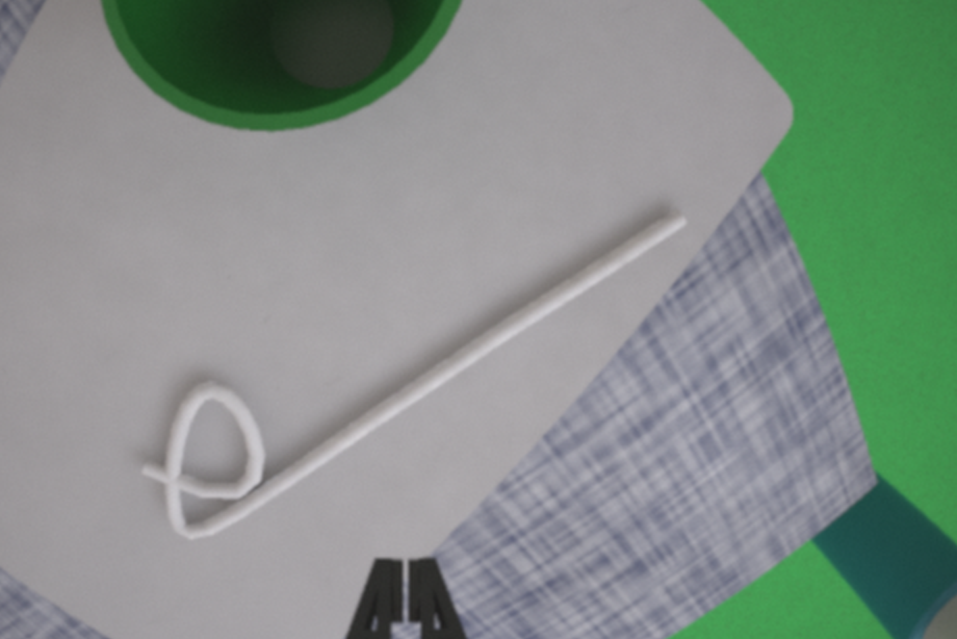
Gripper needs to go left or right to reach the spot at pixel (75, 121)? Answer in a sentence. I'm going with left.
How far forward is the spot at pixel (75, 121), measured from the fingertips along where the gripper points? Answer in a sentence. It's 11.3 cm.
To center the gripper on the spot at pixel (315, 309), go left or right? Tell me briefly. Easy: left.
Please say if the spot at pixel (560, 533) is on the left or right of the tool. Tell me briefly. Easy: right.
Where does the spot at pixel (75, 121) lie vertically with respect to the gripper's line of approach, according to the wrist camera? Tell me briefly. Looks like 9.7 cm up.
